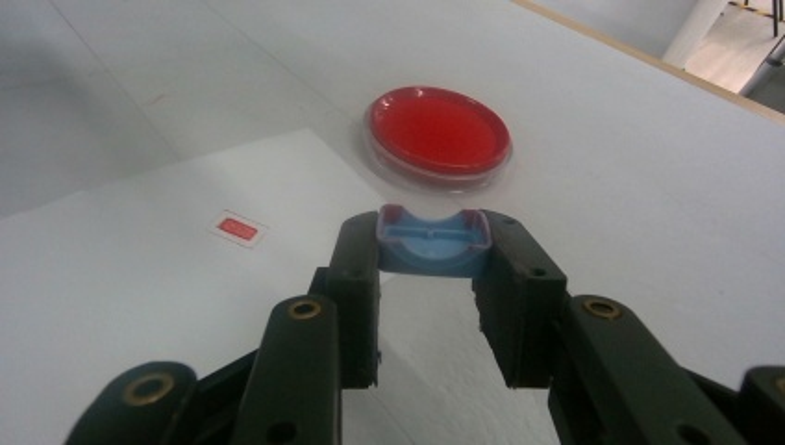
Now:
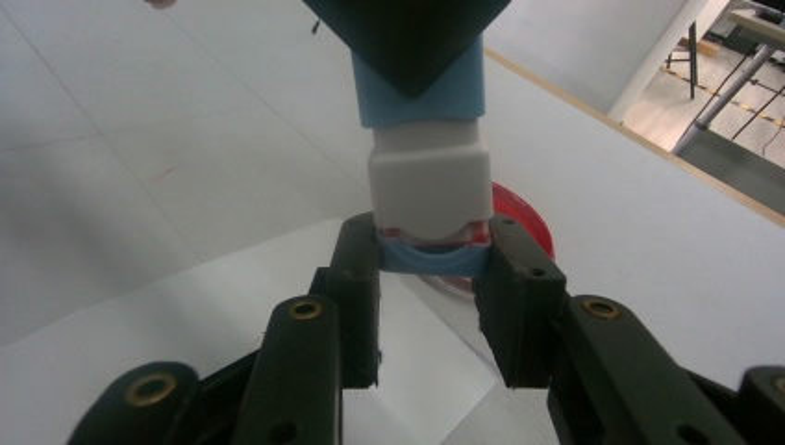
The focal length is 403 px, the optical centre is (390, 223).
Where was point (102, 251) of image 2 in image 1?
[101, 153]
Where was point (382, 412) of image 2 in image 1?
hidden
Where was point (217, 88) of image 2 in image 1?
[212, 31]
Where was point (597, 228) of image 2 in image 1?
[578, 139]
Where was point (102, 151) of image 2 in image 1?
[107, 82]
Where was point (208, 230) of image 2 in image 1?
[190, 139]
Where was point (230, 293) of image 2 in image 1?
[202, 183]
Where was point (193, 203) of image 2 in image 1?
[180, 119]
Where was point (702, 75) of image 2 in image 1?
out of view
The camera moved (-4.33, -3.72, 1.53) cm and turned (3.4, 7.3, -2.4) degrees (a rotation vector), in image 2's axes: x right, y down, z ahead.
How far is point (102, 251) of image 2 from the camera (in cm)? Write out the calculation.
Same point in image 1: (101, 153)
Lens distortion: small
Corrected for the turn = (101, 153) rotated by (-3.4, -7.3, 2.4) degrees = (22, 157)
Disparity in y = 157 - 251 = -94 px
Pixels from centre = 157 - 223 = -66 px
Depth = (focal length * move down - pixels from centre * move ahead) / disparity = (403 * (-3.72) - (-66) * 1.53) / (-94) = (-1499.16 - (-100.98)) / (-94) = -1398.18 / (-94) = 14.9 cm
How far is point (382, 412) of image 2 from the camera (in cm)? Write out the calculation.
Same point in image 1: hidden, so can't triangulate
Estimated depth: about 13.2 cm
